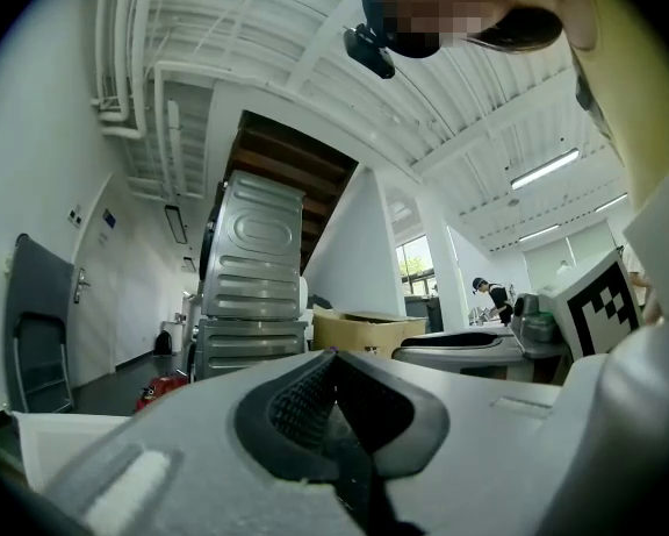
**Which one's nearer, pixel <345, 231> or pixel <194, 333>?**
pixel <194, 333>

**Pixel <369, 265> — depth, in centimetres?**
161

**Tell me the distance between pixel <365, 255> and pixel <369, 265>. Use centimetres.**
13

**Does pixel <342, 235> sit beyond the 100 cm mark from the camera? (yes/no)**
Yes.

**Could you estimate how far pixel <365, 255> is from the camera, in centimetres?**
169

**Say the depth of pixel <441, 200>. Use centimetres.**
258

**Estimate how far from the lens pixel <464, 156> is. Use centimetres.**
170

